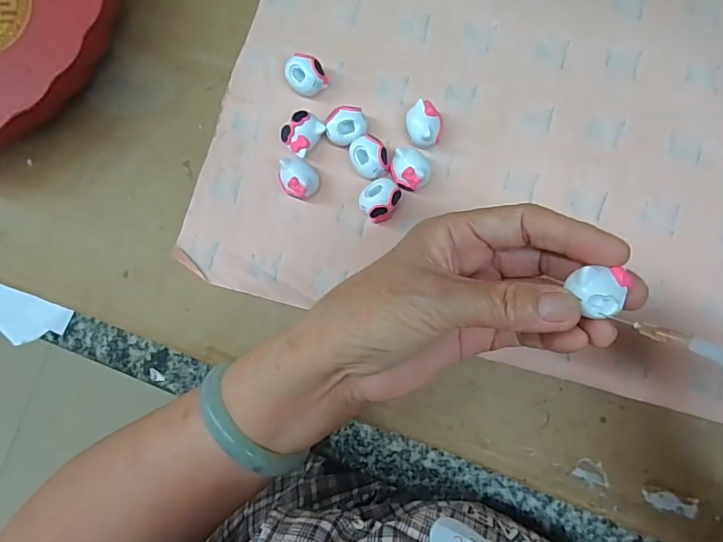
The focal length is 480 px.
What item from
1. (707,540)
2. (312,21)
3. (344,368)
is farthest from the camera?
(312,21)

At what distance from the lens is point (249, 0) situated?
324mm

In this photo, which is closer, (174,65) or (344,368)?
(344,368)

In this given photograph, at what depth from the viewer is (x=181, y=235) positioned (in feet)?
1.020

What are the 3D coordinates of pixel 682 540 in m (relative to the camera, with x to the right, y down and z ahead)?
(0.179, 0.150, 0.265)

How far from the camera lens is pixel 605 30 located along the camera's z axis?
0.297 m

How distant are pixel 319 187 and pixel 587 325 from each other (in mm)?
178

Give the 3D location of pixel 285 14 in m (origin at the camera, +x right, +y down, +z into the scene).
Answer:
(-0.051, -0.173, 0.321)

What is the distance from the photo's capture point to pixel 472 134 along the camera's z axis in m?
0.300

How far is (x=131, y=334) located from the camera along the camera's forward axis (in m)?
0.316

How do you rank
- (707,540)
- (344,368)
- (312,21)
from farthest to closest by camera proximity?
(312,21) → (707,540) → (344,368)

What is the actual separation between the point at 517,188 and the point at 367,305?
0.483 ft

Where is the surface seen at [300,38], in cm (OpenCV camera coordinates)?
(-4.1, -15.5, 31.8)

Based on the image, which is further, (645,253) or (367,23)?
(367,23)

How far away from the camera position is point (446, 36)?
1.008 ft

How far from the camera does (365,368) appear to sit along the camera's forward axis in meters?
0.209

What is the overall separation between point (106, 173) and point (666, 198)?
35.8 cm

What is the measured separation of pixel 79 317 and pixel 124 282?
42mm

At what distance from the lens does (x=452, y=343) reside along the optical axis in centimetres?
22.9

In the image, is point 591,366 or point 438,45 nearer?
point 591,366

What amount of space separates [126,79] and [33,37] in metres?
0.081

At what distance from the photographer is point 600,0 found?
0.299 metres

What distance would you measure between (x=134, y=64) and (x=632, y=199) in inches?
13.17
